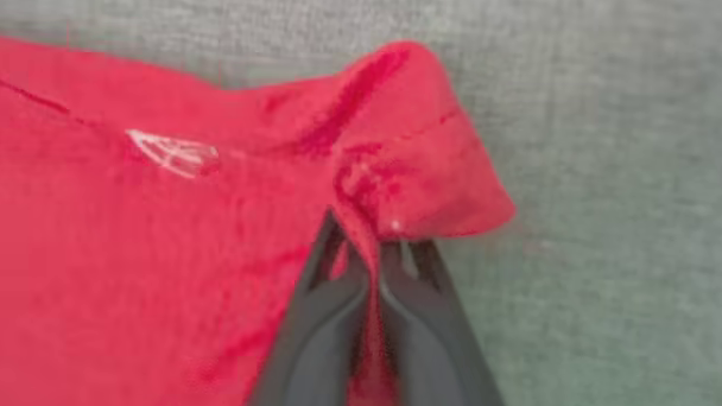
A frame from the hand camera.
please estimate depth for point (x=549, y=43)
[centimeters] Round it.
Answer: 11 centimeters
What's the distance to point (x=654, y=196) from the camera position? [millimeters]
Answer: 103 millimeters
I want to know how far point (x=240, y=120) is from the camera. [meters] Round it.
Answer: 0.11 meters
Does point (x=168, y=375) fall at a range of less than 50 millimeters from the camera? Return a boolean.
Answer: false
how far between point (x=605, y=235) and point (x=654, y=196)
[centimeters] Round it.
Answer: 1 centimeter
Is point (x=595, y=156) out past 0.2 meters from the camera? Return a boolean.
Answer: false
